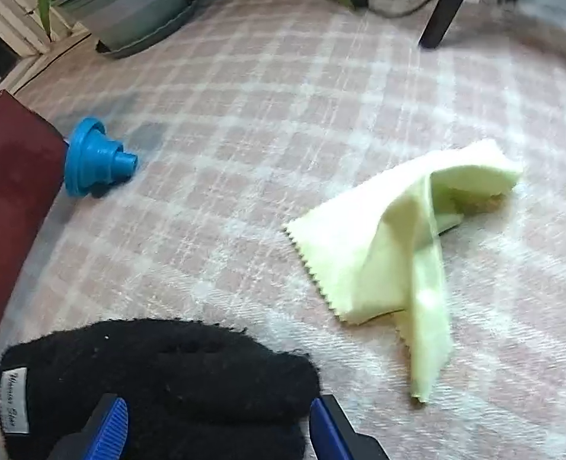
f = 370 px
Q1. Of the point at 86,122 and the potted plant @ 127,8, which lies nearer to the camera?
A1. point at 86,122

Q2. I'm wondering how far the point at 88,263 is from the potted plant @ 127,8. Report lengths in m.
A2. 0.299

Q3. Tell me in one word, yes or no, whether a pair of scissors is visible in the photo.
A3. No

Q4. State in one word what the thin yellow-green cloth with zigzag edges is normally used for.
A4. Cleaning

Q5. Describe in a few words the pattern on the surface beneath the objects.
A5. Pale plaid with crossing light stripes

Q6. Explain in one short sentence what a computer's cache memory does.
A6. It keeps frequently used data close to the processor so it can be accessed faster.

